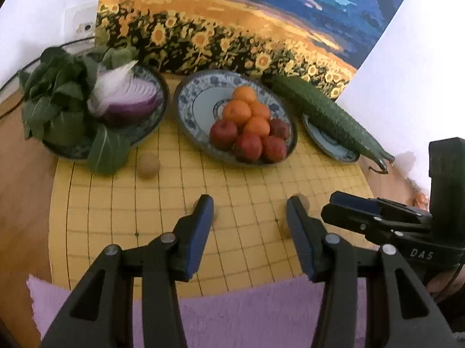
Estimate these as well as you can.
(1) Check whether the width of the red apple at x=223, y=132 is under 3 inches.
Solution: yes
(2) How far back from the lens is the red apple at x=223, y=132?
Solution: 8.1 inches
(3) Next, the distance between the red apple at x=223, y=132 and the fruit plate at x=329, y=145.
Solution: 8.2 inches
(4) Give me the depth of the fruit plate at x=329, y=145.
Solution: 12.9 inches
